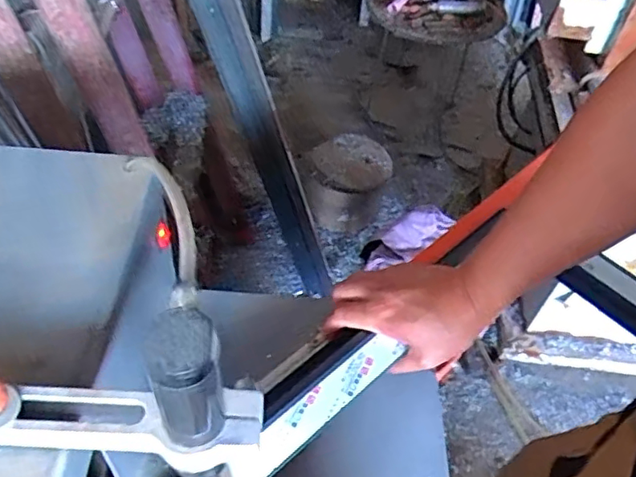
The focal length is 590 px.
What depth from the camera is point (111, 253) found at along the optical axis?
46.0cm

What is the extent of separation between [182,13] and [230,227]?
3.532 feet

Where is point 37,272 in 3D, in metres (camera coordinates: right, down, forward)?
(-0.208, 0.025, 0.437)

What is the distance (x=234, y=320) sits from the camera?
65.5 cm

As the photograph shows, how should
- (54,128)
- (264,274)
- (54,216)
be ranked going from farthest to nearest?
(264,274), (54,128), (54,216)

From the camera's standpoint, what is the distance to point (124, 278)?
1.480 ft

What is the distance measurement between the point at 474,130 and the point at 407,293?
171.6 cm

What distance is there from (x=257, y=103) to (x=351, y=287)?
709mm

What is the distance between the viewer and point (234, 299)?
0.671 meters

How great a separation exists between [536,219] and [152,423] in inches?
13.32

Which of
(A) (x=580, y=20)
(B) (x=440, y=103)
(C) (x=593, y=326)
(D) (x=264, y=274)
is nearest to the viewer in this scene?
(A) (x=580, y=20)

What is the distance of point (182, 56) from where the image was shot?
49.71 inches

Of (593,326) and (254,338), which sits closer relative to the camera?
(254,338)

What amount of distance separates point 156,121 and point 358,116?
1043mm

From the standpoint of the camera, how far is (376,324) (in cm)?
57.7

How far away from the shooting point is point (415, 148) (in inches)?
82.46

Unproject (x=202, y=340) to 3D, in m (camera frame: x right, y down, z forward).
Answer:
(-0.055, 0.049, 0.282)

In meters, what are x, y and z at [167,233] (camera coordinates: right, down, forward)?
(-0.144, -0.005, 0.563)

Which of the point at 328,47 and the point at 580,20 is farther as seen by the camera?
the point at 328,47

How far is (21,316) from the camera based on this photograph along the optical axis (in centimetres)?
41.5

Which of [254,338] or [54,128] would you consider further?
[54,128]

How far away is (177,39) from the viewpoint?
48.26 inches

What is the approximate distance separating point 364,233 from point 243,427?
1.458m
